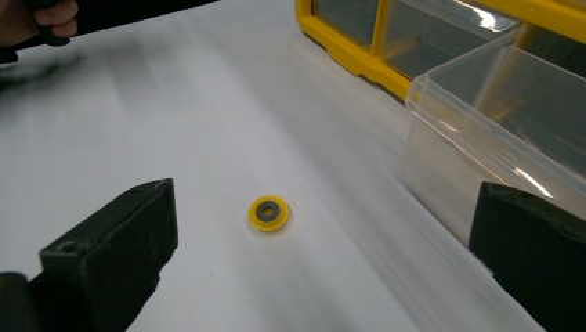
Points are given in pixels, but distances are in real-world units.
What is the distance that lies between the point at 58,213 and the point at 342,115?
253mm

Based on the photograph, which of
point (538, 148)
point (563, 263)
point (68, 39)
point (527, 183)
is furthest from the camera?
point (68, 39)

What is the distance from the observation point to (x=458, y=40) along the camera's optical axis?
222 millimetres

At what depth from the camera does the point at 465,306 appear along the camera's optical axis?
17.7 cm

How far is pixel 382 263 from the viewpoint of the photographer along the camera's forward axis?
0.196 meters

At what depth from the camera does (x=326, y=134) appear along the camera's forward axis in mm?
273

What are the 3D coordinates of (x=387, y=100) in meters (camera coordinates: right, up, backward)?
(0.096, 0.066, -0.299)

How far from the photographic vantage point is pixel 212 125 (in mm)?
288

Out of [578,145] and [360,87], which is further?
[360,87]

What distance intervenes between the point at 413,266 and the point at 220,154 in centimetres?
17.5

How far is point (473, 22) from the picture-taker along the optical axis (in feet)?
0.650

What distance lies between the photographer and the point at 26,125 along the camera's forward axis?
0.302 metres

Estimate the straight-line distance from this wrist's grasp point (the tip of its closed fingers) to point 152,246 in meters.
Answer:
0.059

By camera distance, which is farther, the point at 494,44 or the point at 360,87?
the point at 360,87

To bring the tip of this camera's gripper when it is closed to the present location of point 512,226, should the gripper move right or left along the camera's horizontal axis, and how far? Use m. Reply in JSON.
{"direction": "right", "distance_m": 0.046}

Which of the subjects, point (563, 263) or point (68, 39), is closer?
point (563, 263)

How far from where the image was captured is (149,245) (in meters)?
0.074

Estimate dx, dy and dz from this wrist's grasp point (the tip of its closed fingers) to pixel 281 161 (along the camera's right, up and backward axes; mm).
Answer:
(-18, 13, -143)

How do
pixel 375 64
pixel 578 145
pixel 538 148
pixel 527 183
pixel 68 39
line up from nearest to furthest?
pixel 527 183 < pixel 578 145 < pixel 538 148 < pixel 375 64 < pixel 68 39

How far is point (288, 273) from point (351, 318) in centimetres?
4.7

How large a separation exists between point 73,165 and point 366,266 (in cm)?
26.1

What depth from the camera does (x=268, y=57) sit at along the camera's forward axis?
35.8 cm

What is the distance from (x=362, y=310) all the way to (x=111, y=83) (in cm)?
34.8

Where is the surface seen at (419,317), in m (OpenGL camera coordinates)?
(0.075, -0.088, -0.175)

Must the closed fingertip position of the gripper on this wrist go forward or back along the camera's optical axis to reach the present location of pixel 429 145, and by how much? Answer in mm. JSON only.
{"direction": "forward", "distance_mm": 64}

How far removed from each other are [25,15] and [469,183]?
0.449 metres

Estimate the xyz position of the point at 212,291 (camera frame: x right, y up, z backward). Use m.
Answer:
(-0.051, -0.079, -0.191)
